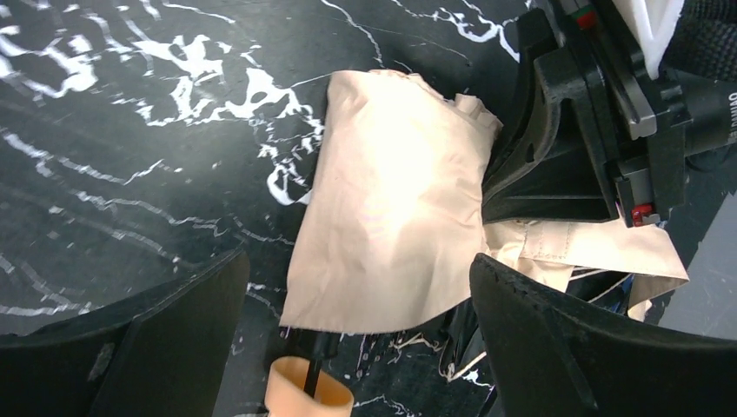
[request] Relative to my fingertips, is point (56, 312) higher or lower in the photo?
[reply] lower
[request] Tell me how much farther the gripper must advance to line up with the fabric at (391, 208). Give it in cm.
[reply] 2.3 cm
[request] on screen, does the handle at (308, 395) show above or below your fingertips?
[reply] below
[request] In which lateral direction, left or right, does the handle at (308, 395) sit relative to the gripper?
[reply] left
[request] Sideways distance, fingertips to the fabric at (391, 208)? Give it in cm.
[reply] right: 1.5 cm
